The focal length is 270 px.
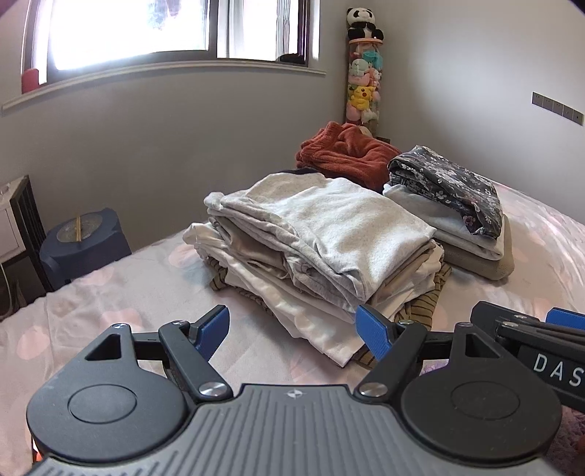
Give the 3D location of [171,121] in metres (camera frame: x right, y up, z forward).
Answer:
(-0.539, 0.543, 1.029)

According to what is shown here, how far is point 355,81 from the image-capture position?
5.296 feet

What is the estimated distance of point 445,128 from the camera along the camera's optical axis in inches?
61.06

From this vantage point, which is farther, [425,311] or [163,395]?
[425,311]

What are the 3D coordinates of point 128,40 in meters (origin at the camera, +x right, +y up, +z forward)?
(-0.758, 0.940, 0.807)

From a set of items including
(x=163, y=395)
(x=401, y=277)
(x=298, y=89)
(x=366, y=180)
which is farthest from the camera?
(x=298, y=89)

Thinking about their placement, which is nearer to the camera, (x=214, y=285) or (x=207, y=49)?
(x=214, y=285)

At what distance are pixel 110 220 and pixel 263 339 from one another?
569mm

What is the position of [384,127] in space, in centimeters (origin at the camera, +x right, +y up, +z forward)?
(68.4, 89.4, 185.6)

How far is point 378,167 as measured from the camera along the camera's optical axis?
500 millimetres

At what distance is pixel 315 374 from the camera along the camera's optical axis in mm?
261

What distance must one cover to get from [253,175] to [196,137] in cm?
42.4

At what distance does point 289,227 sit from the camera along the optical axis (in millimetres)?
292

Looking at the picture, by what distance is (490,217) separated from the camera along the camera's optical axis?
342 millimetres

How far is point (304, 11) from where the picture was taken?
129.0 centimetres

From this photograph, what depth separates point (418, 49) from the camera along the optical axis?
1392 millimetres

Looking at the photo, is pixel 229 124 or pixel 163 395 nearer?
pixel 163 395

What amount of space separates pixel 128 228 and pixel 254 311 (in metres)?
1.042

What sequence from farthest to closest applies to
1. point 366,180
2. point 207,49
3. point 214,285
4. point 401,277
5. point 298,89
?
point 298,89 > point 207,49 > point 366,180 > point 214,285 > point 401,277

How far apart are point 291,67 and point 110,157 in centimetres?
107.7

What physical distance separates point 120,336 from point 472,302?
43.6cm

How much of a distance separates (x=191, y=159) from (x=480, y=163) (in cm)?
176.5

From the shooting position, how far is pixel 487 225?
1.097 ft
